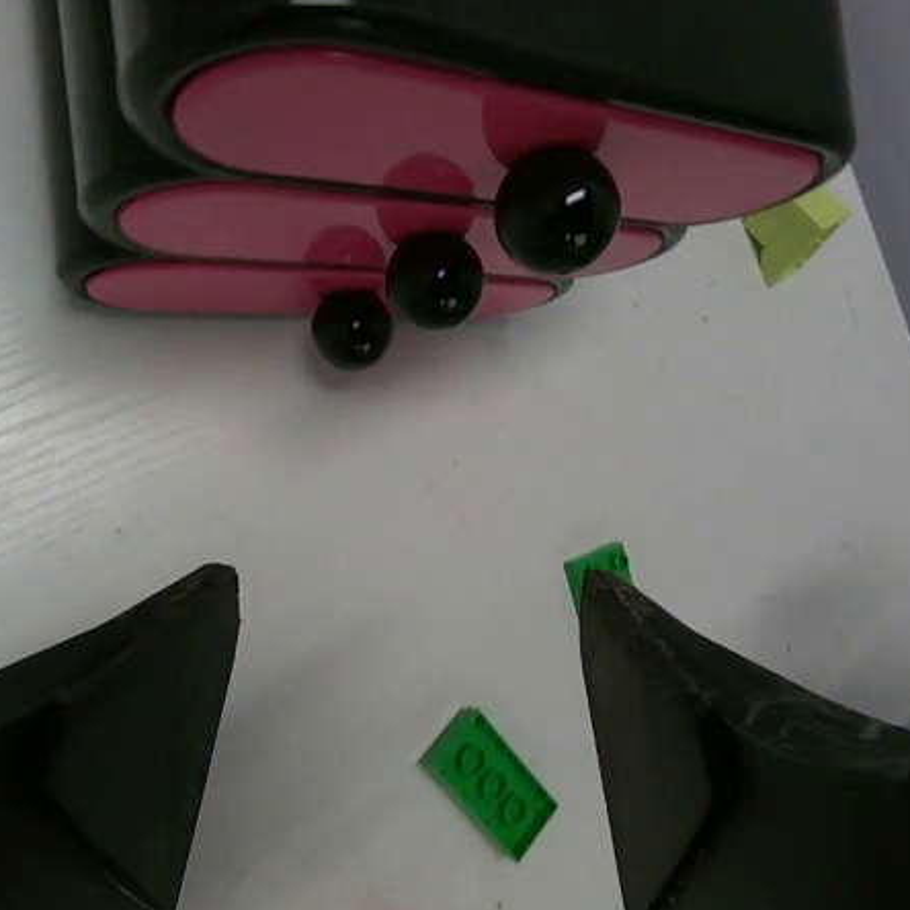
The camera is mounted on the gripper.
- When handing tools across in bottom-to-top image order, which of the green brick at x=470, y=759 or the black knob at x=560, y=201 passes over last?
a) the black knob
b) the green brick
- a
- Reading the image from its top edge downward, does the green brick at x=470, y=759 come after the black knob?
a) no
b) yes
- b
